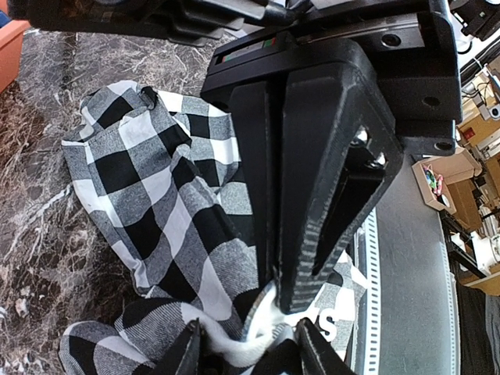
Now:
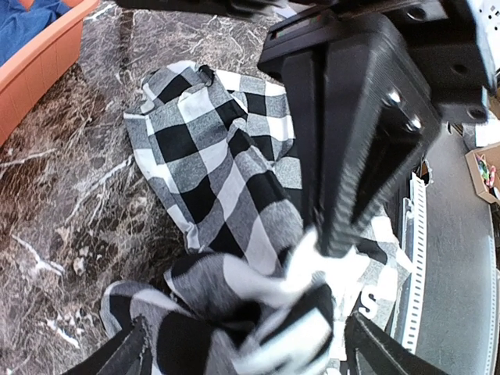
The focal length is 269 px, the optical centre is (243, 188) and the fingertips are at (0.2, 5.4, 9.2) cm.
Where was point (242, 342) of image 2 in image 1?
out of view
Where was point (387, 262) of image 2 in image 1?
[343, 284]
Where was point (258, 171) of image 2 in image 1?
[204, 205]
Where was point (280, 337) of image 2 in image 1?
out of view
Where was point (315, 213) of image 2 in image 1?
[273, 270]
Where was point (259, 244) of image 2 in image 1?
[212, 287]
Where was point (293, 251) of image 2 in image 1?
[252, 314]
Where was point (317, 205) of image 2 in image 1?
[275, 262]
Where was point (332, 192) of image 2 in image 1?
[292, 248]
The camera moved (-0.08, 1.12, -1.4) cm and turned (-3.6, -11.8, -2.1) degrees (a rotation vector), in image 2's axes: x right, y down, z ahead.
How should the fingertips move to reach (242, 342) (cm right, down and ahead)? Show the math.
Same point in image 1: out of view, so can't triangulate
Estimated depth ≈ 8.7 cm
Right of the camera ≈ 0.0 cm
Down from the camera ≈ 5.6 cm
Offset = (right, down, depth) - fingertips = (0.0, 5.6, 8.7) - (0.2, 5.4, 9.2) = (-0.2, 0.2, -0.5) cm
Would closing now pinch that exact spot? yes
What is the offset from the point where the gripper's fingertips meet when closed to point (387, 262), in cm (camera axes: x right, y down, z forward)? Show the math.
Same point in image 1: (343, 284)
Lens distortion: too large to triangulate
Estimated depth ≈ 27.2 cm
Right of the camera ≈ 16.7 cm
Down from the camera ≈ 8.6 cm
Offset = (right, down, depth) - fingertips = (16.7, 8.6, 27.2) - (0.2, 5.4, 9.2) = (16.5, 3.2, 18.0) cm
Would closing now pinch that exact spot? no
